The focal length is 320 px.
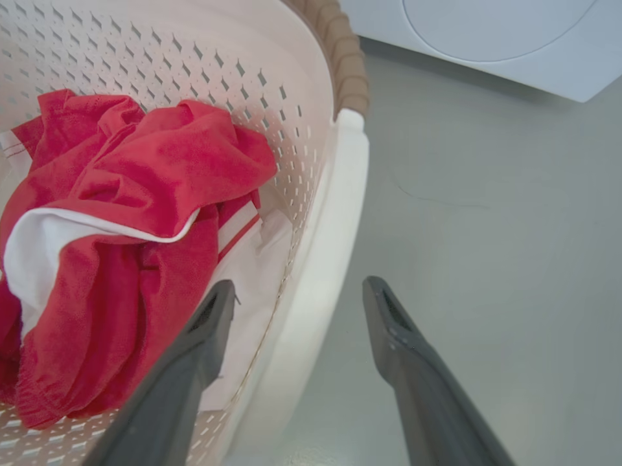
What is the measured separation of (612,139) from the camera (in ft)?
0.85

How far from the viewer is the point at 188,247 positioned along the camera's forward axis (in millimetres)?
155

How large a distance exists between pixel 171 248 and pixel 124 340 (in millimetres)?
51

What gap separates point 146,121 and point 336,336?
0.603 ft

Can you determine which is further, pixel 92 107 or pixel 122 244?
pixel 92 107

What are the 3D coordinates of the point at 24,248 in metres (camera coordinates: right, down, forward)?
(-0.125, 0.007, 0.130)

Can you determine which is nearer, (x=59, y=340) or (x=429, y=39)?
(x=59, y=340)

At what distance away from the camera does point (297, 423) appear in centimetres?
21.7

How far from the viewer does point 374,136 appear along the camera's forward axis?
0.26 metres

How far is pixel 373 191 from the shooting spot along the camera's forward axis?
0.25 metres

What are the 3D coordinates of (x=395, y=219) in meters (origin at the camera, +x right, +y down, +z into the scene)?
(0.064, -0.010, 0.250)

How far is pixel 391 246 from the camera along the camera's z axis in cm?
24.6

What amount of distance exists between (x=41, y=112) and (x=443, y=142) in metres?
0.31

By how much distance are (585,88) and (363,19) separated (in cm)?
15.2

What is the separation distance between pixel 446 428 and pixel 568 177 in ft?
0.89

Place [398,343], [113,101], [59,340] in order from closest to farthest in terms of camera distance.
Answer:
[398,343]
[59,340]
[113,101]

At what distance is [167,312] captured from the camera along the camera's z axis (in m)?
0.15

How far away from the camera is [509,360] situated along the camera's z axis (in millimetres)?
228

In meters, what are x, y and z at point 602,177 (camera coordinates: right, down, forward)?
(0.227, -0.044, 0.254)

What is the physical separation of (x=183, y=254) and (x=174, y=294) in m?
0.02

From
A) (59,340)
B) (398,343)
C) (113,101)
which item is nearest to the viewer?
(398,343)

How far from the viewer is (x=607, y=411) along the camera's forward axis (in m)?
0.22

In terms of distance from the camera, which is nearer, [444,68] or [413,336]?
[413,336]
